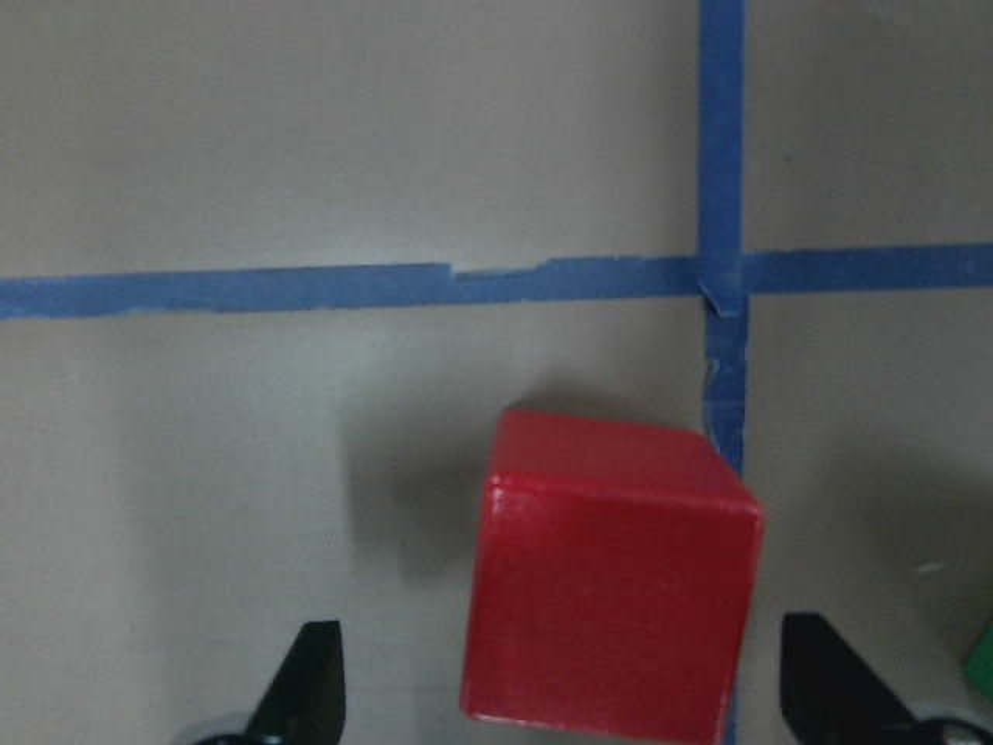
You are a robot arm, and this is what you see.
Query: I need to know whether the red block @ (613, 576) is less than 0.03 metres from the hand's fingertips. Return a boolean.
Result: false
